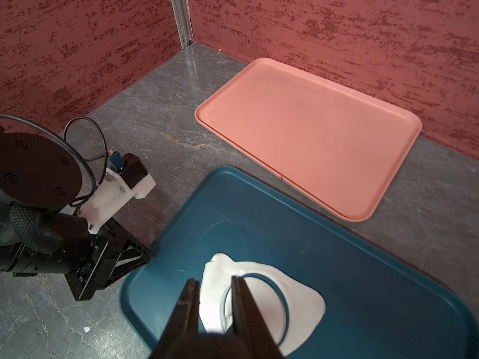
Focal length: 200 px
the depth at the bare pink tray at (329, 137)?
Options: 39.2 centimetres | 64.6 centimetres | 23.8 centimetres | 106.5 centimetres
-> 39.2 centimetres
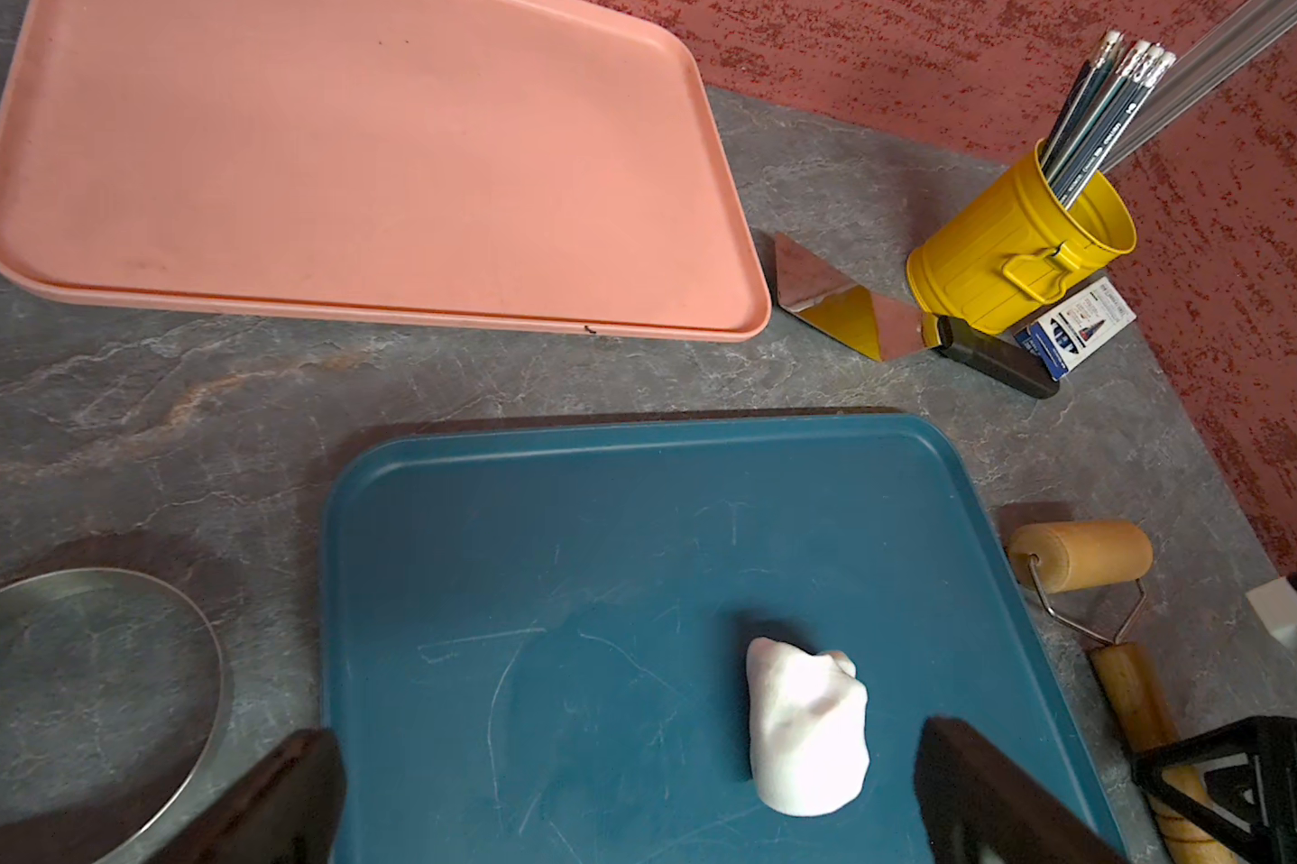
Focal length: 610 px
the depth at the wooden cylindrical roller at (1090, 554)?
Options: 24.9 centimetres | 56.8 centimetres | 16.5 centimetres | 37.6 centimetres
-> 37.6 centimetres
